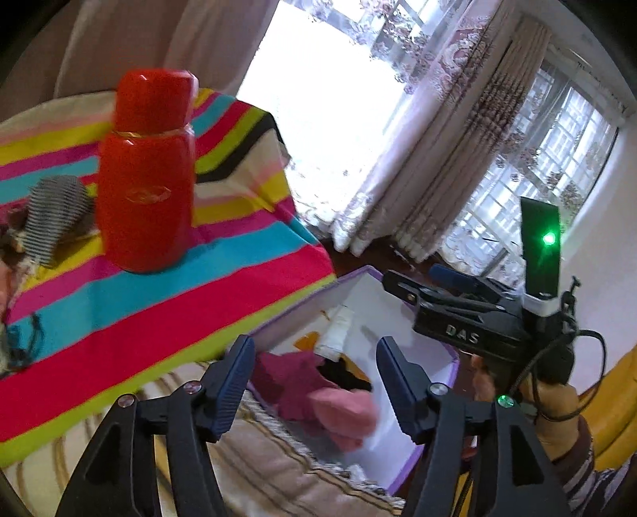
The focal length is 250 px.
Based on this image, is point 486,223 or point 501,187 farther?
point 486,223

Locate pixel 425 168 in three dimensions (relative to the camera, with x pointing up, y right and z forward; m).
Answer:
(0.604, 0.642, 1.216)

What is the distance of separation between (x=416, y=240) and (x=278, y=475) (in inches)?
70.24

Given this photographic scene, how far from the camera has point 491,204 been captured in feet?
4.330

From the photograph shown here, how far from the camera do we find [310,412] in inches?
10.90

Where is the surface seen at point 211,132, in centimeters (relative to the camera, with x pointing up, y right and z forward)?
(32.3, -23.5, 45.9)

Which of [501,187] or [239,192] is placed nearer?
[239,192]

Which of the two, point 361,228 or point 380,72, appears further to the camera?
point 361,228

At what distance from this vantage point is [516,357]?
11.3cm

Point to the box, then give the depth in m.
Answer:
(303, 302), 0.323 m

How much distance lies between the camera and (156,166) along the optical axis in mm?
180

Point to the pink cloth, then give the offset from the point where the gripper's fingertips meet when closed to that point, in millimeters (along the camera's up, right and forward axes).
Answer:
(344, 414), offset (-120, 34, 106)

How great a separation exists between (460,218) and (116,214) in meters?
1.810

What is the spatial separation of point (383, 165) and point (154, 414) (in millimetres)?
1195

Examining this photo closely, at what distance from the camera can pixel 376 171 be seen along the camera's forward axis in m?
1.088

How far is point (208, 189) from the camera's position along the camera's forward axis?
0.425 metres

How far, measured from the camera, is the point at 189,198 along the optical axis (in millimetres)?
250

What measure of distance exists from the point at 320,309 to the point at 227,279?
176 millimetres

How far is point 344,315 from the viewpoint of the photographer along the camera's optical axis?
42.9 centimetres
